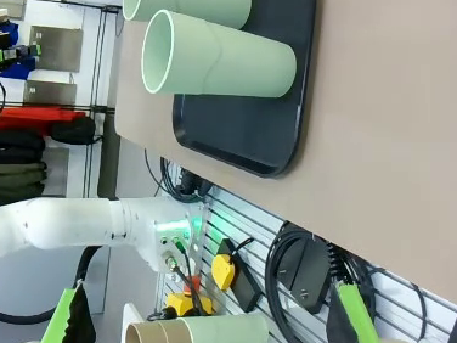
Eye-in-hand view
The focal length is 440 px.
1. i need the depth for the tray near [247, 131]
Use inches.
That's 22.8 in.
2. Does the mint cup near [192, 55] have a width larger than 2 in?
Yes
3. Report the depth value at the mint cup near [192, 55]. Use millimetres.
416 mm from the camera.
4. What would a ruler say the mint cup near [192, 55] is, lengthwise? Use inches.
6.8 in, roughly.
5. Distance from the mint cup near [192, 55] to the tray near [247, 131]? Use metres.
Just about 0.187 m.
